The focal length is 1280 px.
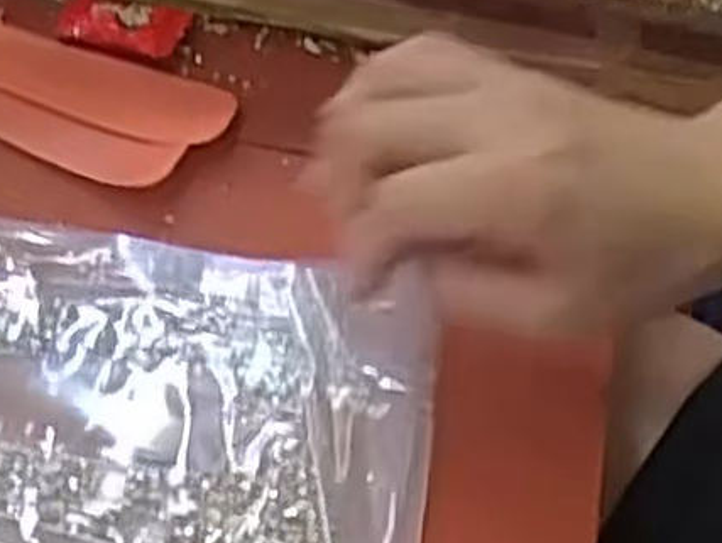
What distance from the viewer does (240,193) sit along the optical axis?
1.512ft

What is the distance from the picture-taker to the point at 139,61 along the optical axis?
1.604 ft

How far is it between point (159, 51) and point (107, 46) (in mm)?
23

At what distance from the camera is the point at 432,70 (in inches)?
14.26

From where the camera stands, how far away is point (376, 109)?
0.364 meters

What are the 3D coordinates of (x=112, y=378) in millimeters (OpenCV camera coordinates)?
(-81, 35, 414)

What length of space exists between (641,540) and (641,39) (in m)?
0.182

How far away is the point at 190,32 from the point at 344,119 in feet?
0.499

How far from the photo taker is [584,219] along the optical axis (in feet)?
1.118

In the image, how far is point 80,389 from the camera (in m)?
0.410

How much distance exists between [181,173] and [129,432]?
10.5 cm

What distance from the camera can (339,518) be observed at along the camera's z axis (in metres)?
0.391

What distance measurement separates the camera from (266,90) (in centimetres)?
48.7

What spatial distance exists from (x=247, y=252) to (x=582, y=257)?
0.139m

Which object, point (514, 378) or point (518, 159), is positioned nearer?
point (518, 159)

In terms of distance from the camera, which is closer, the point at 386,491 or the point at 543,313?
the point at 543,313

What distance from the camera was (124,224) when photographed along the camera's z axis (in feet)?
1.478

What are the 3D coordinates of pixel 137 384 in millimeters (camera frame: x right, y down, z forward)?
(-72, 37, 412)

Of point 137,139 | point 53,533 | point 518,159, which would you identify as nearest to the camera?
point 518,159

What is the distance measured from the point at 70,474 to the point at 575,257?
16.8 centimetres

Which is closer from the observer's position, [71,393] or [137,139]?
[71,393]

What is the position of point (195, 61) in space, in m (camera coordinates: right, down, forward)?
(-0.065, -0.082, 0.498)

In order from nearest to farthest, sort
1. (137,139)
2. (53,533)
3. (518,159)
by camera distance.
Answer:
(518,159) < (53,533) < (137,139)
